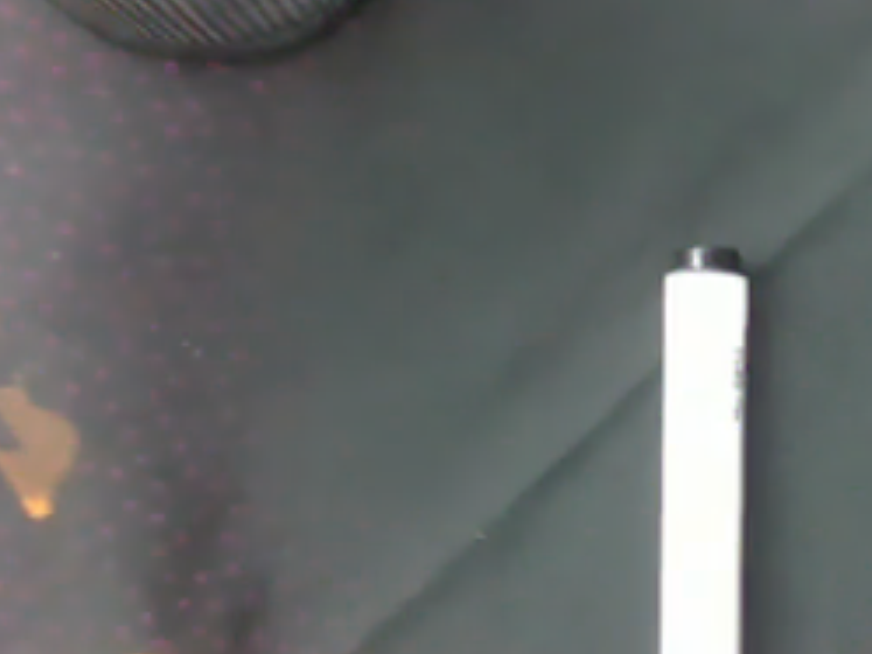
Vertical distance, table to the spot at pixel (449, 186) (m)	0.00
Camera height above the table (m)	0.31
